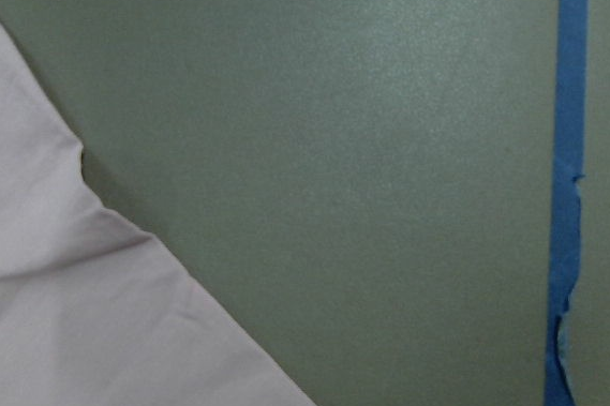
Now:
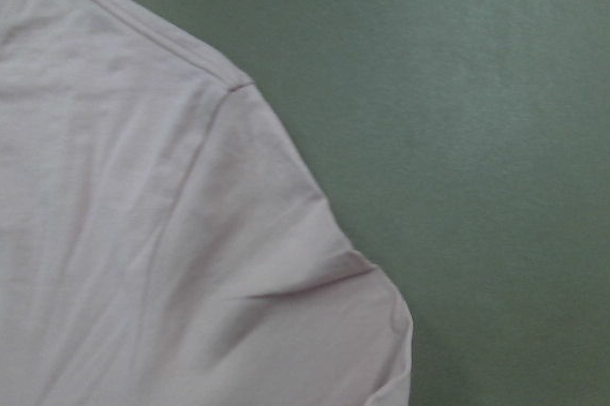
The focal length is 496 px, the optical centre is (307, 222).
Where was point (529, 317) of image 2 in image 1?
[343, 278]
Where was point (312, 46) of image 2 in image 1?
out of view
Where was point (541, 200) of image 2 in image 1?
[355, 130]
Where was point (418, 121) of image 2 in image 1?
[198, 37]
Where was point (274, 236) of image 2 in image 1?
[12, 198]
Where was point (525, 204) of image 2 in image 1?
[335, 135]
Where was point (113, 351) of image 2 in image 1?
out of view
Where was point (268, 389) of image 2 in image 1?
[9, 402]
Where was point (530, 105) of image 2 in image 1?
[338, 10]
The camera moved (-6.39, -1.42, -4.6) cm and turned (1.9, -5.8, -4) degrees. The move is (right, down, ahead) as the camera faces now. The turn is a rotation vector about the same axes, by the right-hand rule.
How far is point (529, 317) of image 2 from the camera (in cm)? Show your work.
In image 1: (343, 278)
Lens distortion: small
Without the rotation = (343, 278) rotated by (-1.9, 5.8, 4) degrees = (390, 300)
Disparity in x = 390 - 529 = -139 px
Pixels from centre = 390 - 307 = 83 px
Depth = (focal length × move right - pixels from centre × move ahead) / disparity = (496 × (-6.39) - 83 × (-4.6)) / (-139) = (-3169.44 - (-381.8)) / (-139) = -2787.64 / (-139) = 20.1 cm
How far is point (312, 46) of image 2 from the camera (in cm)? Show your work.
In image 1: out of view, so can't triangulate
Depth by eye ≈ 22.7 cm
